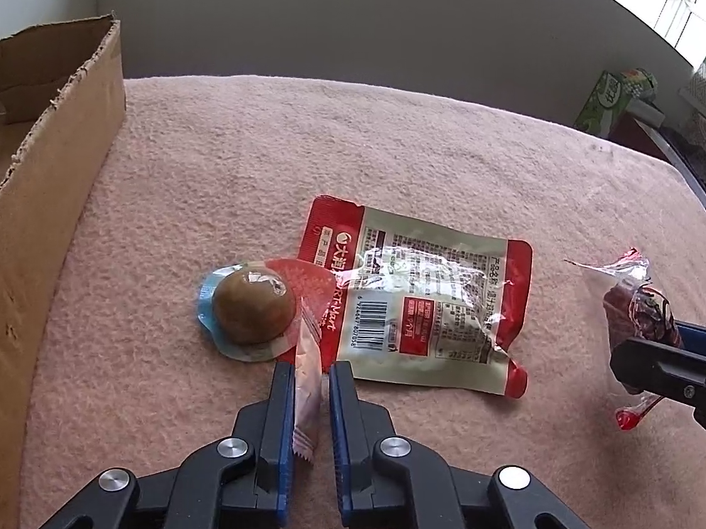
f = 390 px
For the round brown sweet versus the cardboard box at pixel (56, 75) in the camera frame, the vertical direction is down.
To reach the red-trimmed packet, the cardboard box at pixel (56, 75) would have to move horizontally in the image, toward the right.
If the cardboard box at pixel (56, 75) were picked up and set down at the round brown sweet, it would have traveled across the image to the right.
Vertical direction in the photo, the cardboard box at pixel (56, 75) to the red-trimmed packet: down.
